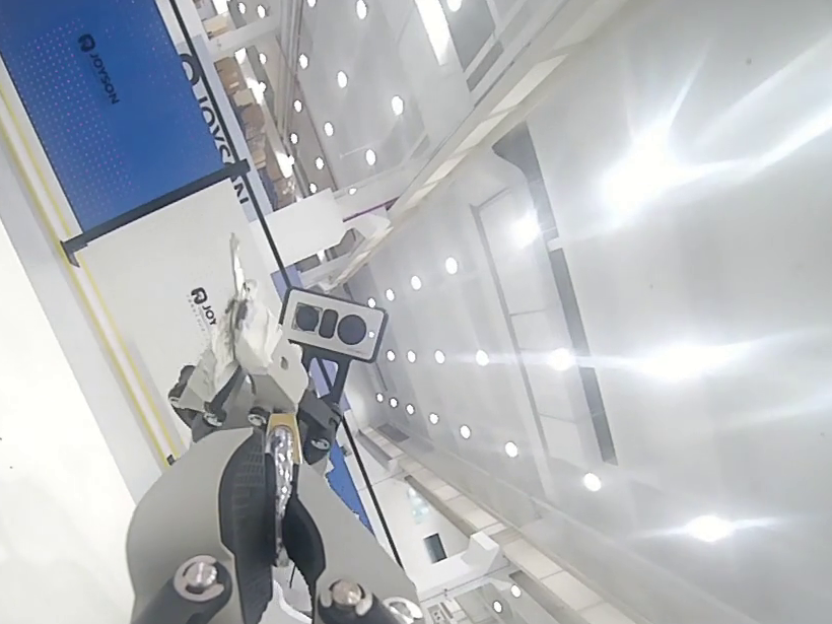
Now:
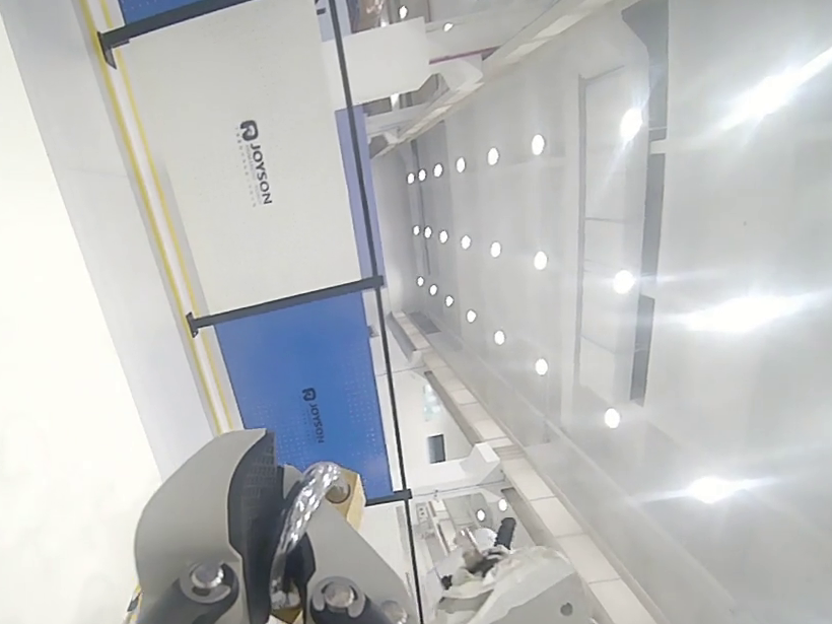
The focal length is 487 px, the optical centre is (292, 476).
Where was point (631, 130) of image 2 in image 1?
[527, 236]
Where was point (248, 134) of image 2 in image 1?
[198, 299]
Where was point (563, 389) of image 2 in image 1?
[538, 465]
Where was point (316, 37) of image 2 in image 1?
[242, 219]
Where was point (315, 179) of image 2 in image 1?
[265, 325]
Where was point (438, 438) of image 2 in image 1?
[434, 538]
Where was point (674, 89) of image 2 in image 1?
[553, 197]
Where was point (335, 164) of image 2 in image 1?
[280, 310]
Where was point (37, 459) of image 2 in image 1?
[55, 522]
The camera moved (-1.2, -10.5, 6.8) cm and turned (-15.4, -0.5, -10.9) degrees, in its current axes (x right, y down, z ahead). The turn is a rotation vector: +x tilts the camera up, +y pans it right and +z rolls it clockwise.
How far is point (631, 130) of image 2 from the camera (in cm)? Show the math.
Match in image 1: (527, 236)
Lens distortion: too large to triangulate
Depth by eye ≈ 433.7 cm
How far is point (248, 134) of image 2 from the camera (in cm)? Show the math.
Match in image 1: (198, 299)
Lens distortion: too large to triangulate
Depth by eye ≈ 250.8 cm
